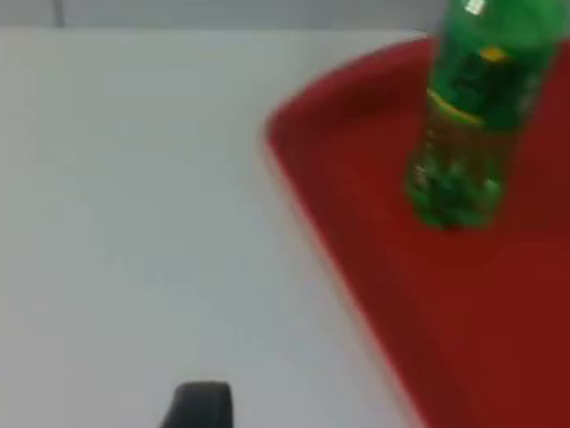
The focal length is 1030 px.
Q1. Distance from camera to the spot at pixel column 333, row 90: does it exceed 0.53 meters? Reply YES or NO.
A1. YES

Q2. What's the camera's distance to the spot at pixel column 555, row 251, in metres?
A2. 0.640

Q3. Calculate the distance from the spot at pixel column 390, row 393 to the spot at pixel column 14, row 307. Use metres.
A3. 0.217

